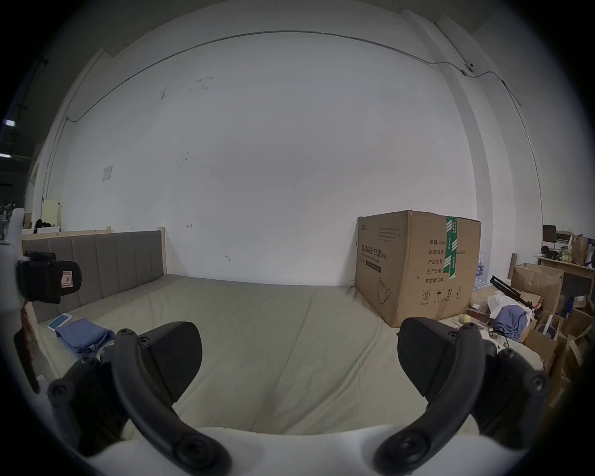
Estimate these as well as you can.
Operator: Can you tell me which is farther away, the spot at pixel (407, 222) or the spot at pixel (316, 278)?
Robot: the spot at pixel (316, 278)
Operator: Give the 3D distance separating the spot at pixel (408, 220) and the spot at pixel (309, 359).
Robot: approx. 604 mm
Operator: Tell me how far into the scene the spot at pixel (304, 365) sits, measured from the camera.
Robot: approx. 428 mm
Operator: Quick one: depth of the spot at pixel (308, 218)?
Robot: approx. 1194 mm
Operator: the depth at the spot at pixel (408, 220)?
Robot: approx. 593 mm
